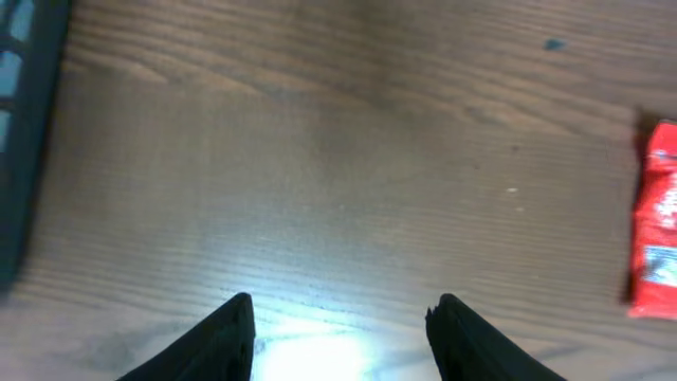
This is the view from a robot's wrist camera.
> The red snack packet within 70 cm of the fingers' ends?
Yes.
